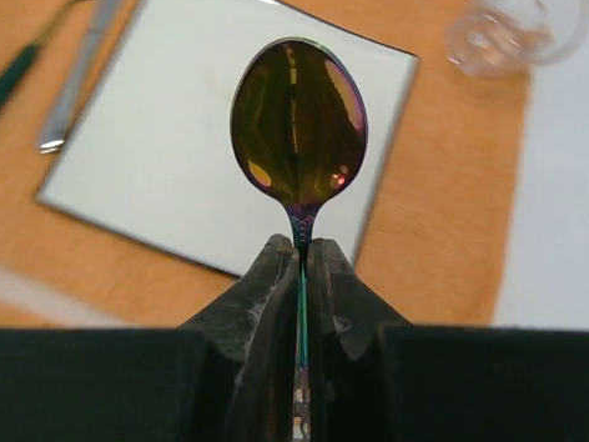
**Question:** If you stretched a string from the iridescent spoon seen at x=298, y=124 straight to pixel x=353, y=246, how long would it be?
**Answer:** ~25 centimeters

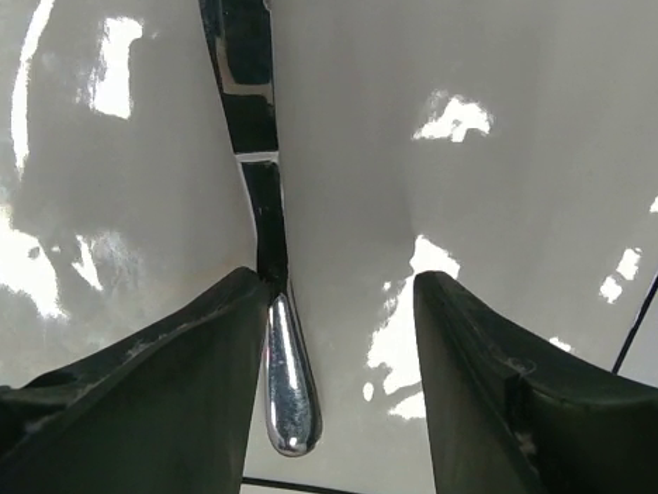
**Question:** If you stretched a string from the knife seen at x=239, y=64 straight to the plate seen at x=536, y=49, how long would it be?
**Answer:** ~8 centimeters

